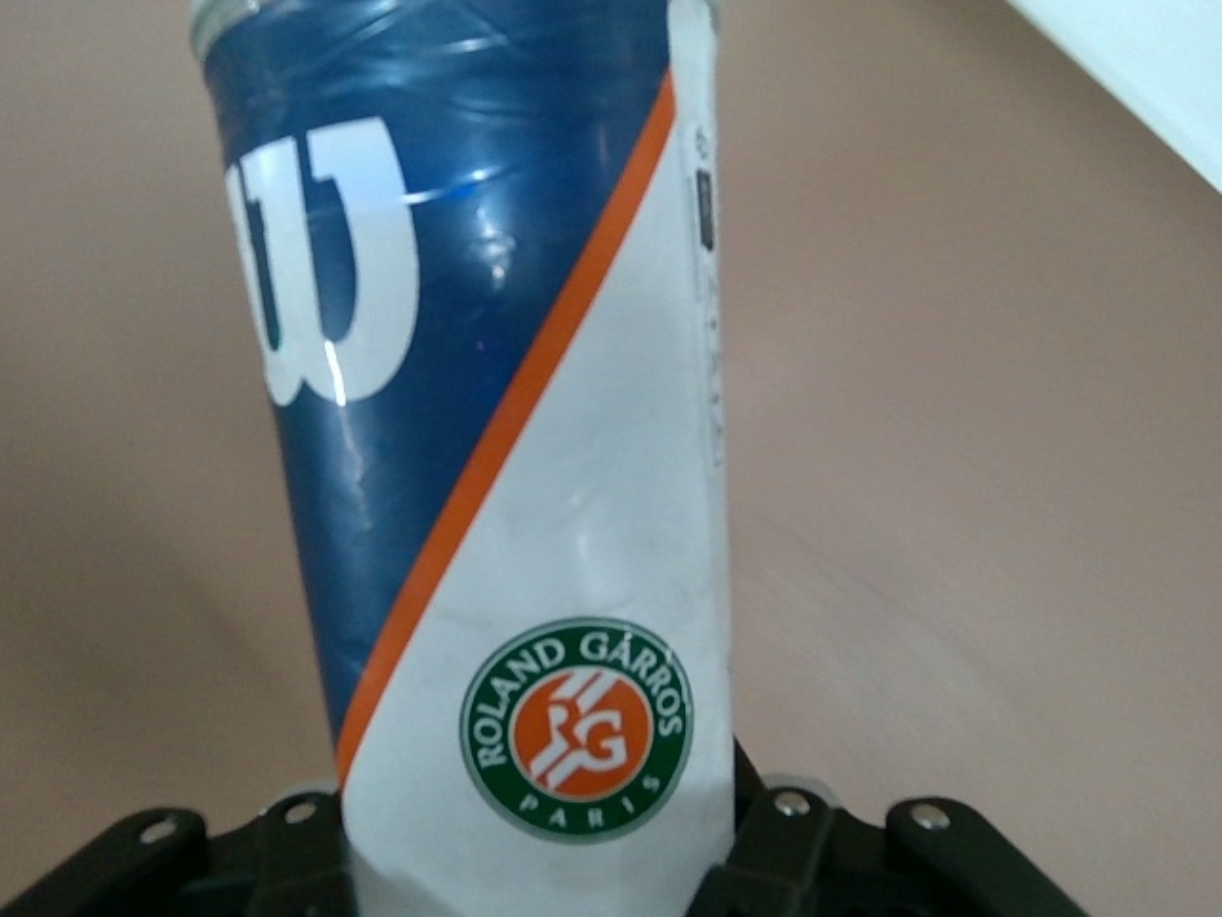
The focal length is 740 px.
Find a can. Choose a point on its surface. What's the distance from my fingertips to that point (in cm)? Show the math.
Where the fingertips would meet: pixel (566, 730), depth: about 16.4 cm
Can: pixel (472, 182), depth: about 8.0 cm
Forward = object depth - fingertip depth = 8.0 - 16.4 = -8.4 cm
Right of the fingertips: about -0.5 cm
Down from the fingertips: about -9.0 cm
Distance = sqrt(forward^2 + right^2 + down^2) = sqrt((-8.4)^2 + (-0.5)^2 + (-9.0)^2) = 12.3 cm
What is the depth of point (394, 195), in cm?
8.1
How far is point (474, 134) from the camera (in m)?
0.08
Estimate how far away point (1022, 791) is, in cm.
31.3
